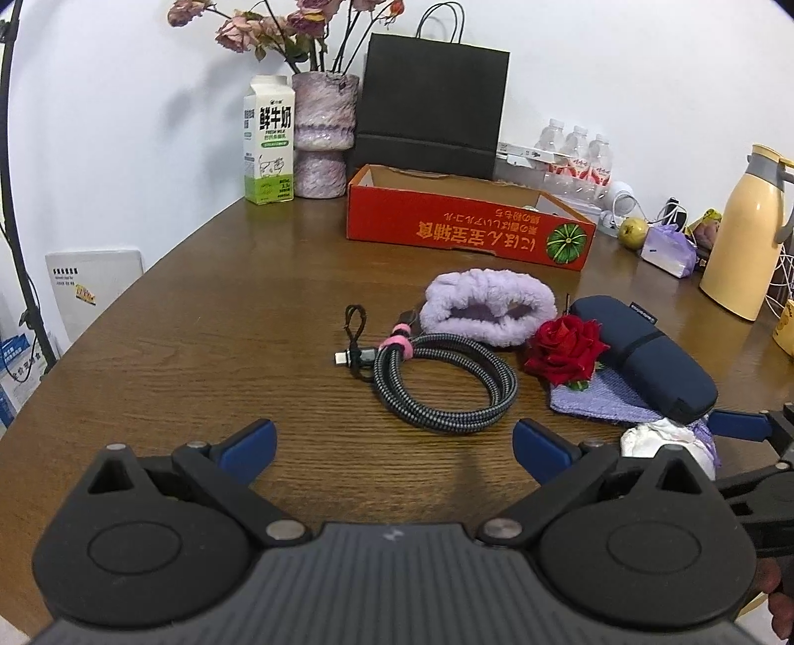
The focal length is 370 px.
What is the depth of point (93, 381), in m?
0.191
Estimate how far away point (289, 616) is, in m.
0.038
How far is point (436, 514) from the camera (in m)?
0.155
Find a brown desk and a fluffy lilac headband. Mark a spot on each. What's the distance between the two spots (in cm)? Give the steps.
Brown desk: pixel (198, 317), depth: about 27.2 cm
Fluffy lilac headband: pixel (489, 309), depth: about 26.0 cm
Offset across the image: about 22.8 cm
Depth offset = 27.2 - 26.0 = 1.2 cm
Distance = sqrt(offset across the image^2 + depth offset^2) = sqrt(22.8^2 + 1.2^2) = 22.8 cm
